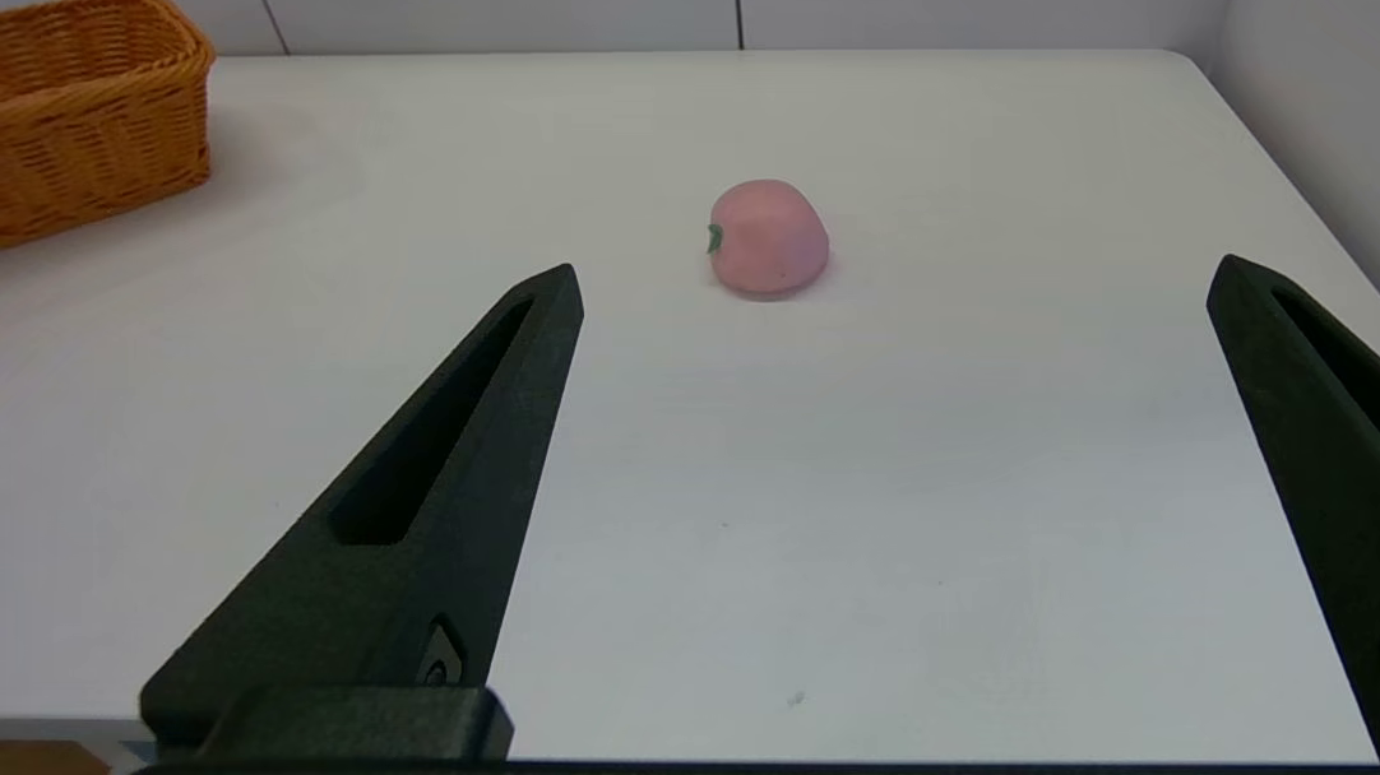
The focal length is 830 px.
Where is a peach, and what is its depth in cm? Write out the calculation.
Pixel: (768, 236)
Edges: (752, 181), (781, 298)
Span in the image = √((781 - 752)² + (298 - 181)²) = 121 px
True span ≈ 6.3 cm
Distance from the camera = focal length × true span / span in the image = 830 × 6.3 / 121 = 43.2 cm
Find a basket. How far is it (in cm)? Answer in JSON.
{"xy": [97, 106], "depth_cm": 46.6}
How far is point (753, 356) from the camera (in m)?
0.401
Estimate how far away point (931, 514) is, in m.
0.331
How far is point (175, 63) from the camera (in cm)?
49.6
